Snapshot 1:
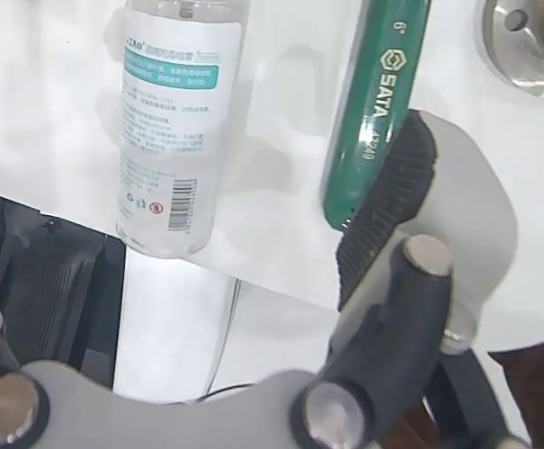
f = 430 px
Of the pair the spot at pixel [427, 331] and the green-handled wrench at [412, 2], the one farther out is the green-handled wrench at [412, 2].
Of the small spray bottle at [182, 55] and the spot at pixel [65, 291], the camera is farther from the spot at pixel [65, 291].
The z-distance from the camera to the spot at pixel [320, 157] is 0.17 m.
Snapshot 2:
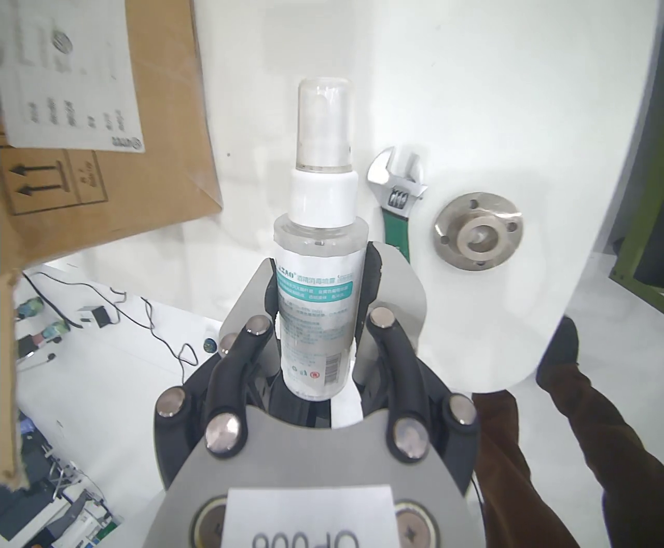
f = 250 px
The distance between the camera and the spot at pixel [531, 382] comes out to 0.82 m.
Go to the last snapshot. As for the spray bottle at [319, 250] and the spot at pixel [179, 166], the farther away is the spot at pixel [179, 166].
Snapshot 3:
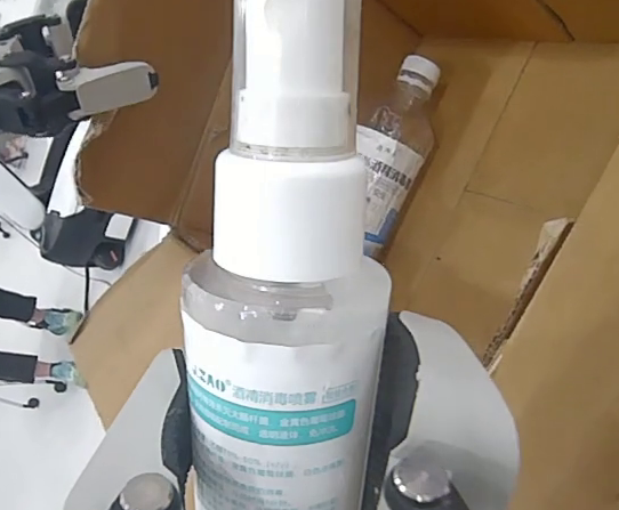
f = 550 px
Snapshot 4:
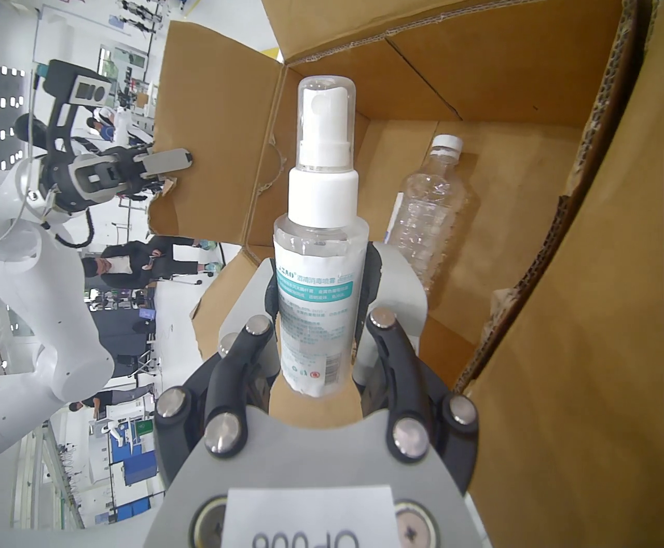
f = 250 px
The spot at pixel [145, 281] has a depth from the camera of 2.26 m.
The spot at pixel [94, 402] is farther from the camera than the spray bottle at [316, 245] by 4.00 m.
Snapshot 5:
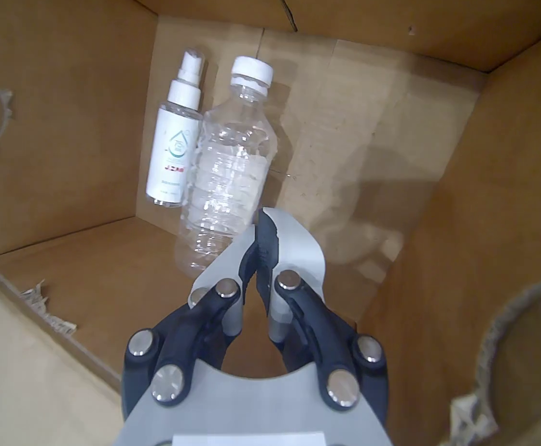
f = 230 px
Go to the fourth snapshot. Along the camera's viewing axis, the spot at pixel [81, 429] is 4.21 m out.
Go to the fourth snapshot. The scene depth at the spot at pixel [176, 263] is 2.30 m.
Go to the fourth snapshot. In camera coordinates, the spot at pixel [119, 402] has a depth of 4.29 m.
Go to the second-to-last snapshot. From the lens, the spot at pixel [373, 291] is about 0.10 m away.
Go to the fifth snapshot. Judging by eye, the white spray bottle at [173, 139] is 0.20 m from the camera.
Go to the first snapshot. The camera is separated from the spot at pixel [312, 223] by 0.19 m.
